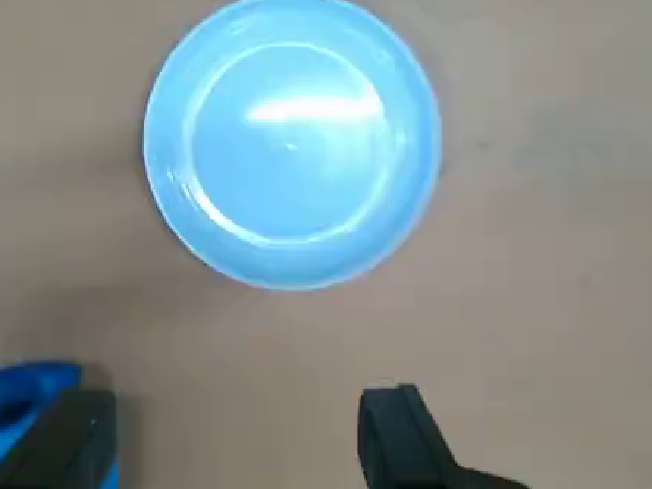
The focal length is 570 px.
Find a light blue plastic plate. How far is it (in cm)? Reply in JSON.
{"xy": [291, 131], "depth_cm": 39.0}
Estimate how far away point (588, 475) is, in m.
0.460
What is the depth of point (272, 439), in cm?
43.5
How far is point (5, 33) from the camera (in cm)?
37.4
